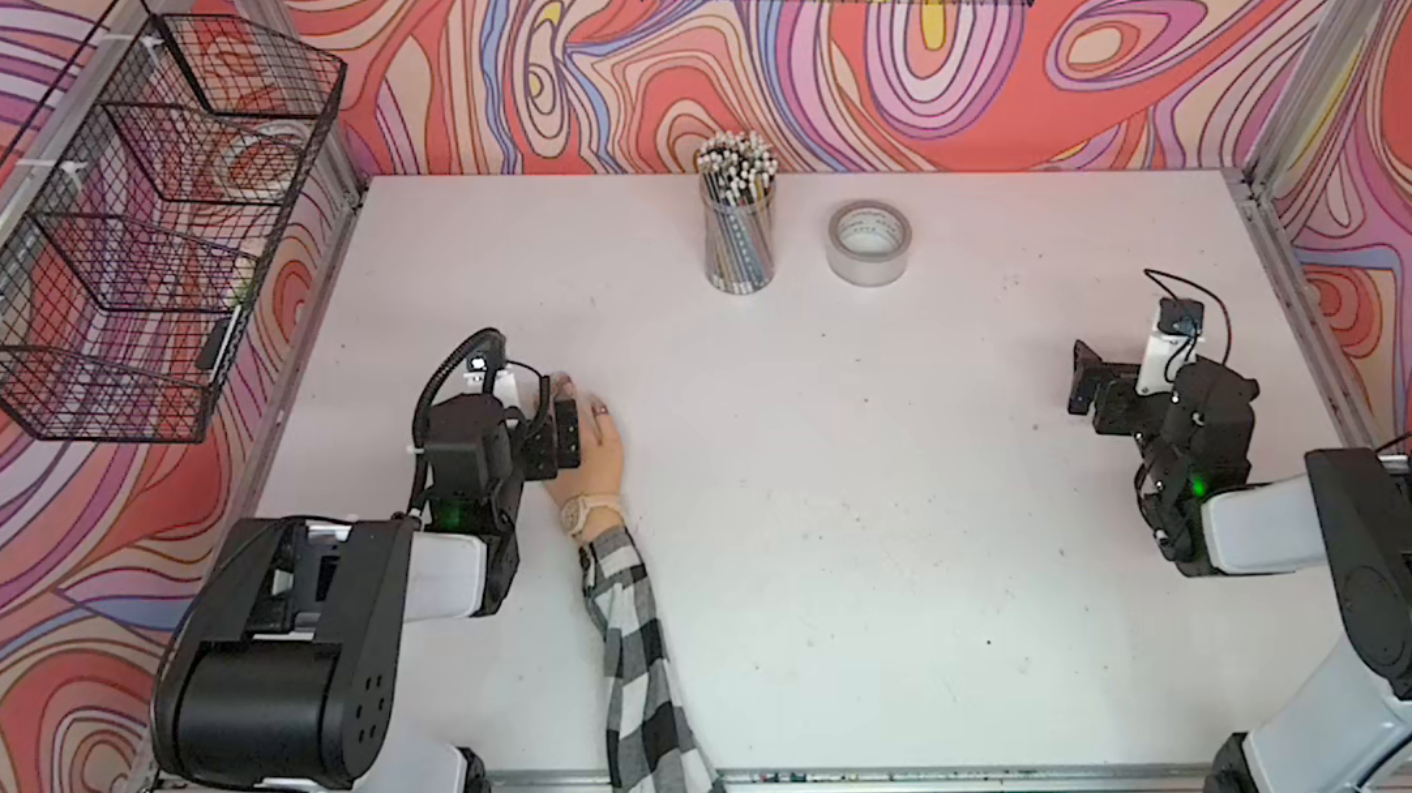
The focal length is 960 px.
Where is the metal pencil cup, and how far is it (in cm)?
(739, 176), 98.5 cm
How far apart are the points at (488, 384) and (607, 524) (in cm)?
18.1
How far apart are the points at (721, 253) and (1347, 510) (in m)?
0.679
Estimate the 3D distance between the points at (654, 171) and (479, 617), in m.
0.693
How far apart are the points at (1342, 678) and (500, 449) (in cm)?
59.1
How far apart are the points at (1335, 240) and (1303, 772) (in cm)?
71.0
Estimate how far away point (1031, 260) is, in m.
1.151
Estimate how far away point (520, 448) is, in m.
0.847
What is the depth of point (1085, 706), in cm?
83.5
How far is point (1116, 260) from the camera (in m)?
1.152
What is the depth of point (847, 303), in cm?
112.1
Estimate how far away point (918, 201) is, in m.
1.230
